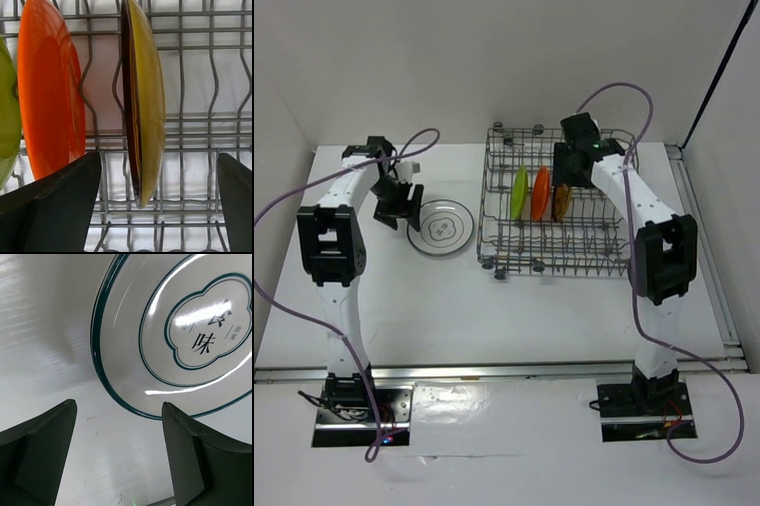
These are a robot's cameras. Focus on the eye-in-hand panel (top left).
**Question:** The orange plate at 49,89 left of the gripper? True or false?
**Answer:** True

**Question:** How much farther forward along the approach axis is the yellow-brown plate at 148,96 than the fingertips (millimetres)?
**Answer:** Around 24 mm

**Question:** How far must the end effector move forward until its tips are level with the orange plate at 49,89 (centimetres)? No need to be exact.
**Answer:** Around 3 cm

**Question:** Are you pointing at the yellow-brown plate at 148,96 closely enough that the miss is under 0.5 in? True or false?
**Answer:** False

